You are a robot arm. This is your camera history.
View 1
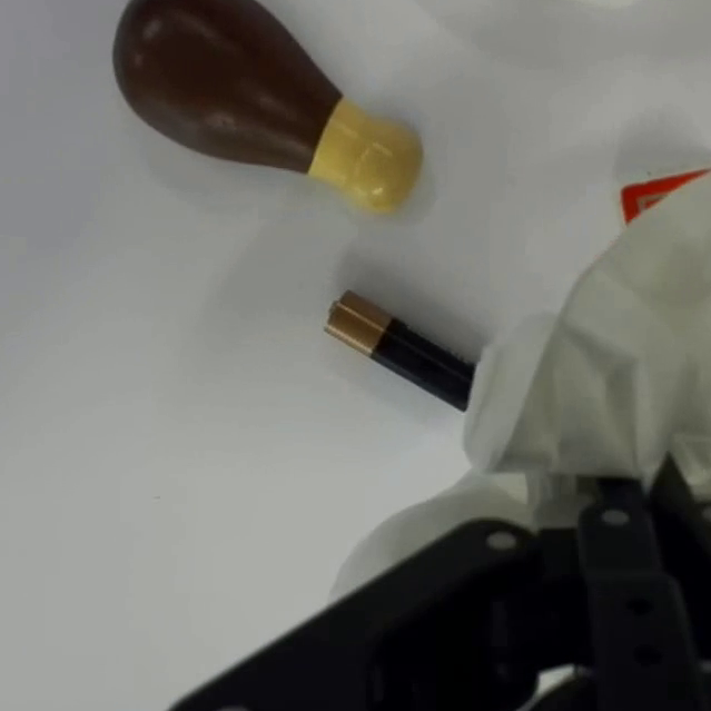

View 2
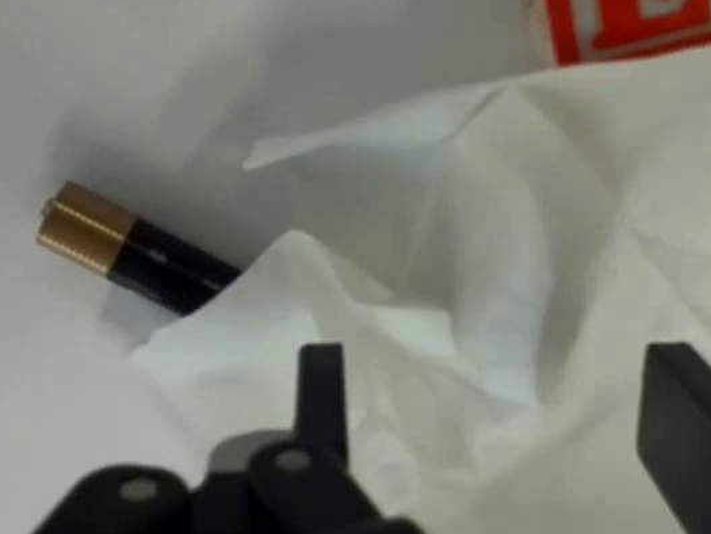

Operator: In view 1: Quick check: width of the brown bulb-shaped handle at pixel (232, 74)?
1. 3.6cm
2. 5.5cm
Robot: 1
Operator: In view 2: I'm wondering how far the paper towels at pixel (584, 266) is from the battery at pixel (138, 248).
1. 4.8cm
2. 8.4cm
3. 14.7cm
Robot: 2
